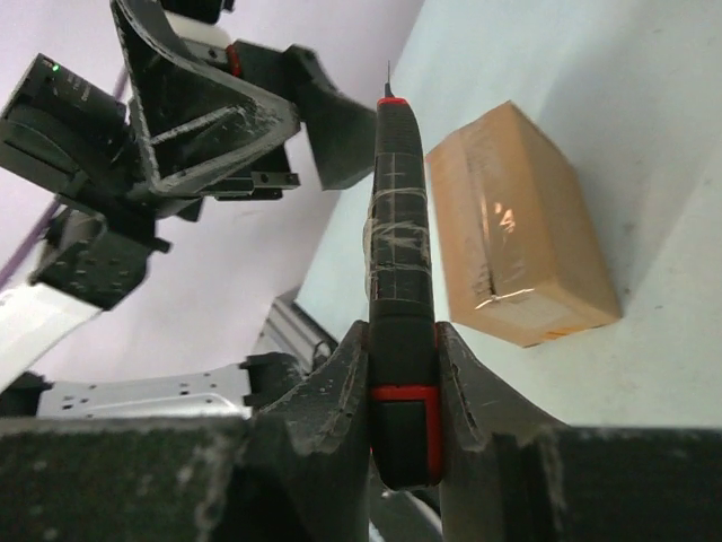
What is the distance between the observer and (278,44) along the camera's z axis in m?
0.766

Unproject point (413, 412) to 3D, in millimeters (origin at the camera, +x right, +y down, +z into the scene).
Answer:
(12, 33, 112)

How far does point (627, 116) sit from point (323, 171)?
311mm

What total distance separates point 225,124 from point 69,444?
21.8 cm

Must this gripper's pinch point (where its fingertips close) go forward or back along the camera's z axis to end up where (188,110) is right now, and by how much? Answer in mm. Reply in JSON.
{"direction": "forward", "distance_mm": 99}

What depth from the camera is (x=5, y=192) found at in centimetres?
66.3

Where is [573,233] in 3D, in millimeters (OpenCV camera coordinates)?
(176, -31, 386)

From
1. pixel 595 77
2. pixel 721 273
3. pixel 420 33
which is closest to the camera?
pixel 721 273

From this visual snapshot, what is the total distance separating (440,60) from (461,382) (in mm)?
709

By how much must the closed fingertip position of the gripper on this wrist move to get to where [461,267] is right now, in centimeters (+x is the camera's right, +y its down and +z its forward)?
(6.8, -2.1, 24.0)

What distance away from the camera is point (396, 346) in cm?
12.0

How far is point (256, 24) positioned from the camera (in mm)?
743

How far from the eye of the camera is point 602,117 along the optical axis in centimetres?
46.2

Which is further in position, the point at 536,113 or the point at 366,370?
the point at 536,113

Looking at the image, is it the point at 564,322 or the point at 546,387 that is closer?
the point at 564,322

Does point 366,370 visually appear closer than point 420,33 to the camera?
Yes

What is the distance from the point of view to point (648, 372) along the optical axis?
36.7 cm

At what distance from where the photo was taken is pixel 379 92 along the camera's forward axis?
2.869 feet

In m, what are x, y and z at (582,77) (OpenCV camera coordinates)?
(0.237, -0.207, 0.496)

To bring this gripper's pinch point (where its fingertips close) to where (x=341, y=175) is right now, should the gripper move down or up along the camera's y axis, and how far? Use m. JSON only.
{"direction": "up", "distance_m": 0.080}

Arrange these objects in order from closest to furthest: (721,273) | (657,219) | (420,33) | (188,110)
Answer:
(188,110)
(721,273)
(657,219)
(420,33)

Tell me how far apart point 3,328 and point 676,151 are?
1.834 feet

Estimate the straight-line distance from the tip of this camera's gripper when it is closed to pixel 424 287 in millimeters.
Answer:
23

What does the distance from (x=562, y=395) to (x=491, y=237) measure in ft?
0.546

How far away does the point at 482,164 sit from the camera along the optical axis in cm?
40.1

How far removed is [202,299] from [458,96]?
0.527 meters

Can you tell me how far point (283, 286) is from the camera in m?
0.913
